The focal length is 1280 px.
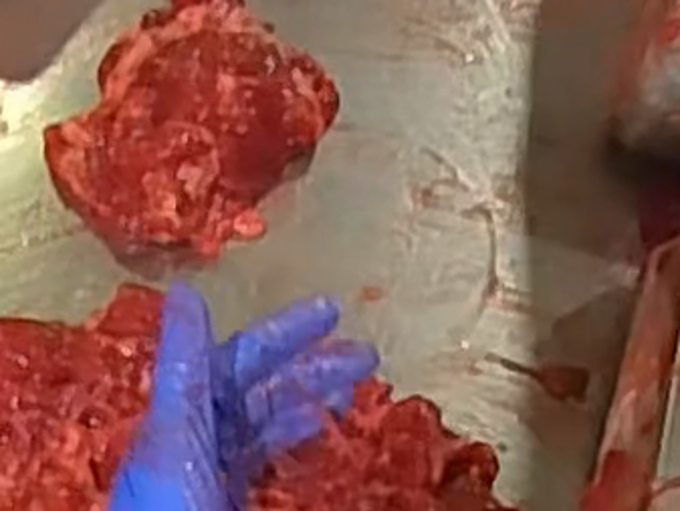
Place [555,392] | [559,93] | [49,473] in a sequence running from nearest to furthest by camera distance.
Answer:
1. [49,473]
2. [555,392]
3. [559,93]

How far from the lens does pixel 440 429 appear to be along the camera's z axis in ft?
1.854

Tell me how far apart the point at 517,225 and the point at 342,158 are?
0.319 ft

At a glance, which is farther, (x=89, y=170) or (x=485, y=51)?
(x=485, y=51)

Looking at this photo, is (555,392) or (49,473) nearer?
(49,473)

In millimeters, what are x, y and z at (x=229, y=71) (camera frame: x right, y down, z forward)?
(-57, -94, 649)

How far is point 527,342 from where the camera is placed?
0.620m

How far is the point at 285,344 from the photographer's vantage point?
1.647 feet

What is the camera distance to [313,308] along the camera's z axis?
50.5 centimetres

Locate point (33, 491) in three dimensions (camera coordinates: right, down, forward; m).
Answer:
(-0.129, 0.100, 0.527)

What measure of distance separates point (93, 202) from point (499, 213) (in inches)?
8.13

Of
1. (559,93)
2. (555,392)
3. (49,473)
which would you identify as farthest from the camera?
(559,93)

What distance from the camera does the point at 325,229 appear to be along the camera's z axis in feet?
2.140

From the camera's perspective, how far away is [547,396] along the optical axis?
602 mm

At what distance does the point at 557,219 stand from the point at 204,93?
190 millimetres

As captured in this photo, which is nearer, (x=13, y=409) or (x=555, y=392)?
(x=13, y=409)

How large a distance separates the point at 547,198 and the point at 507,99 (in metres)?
0.064

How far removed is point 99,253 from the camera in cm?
64.0

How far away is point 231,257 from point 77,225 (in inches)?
3.32

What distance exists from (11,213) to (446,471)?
260mm

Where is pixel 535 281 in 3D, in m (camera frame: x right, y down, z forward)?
(0.095, 0.013, 0.640)

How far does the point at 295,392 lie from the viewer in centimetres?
51.7

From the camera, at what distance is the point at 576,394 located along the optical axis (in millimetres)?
600
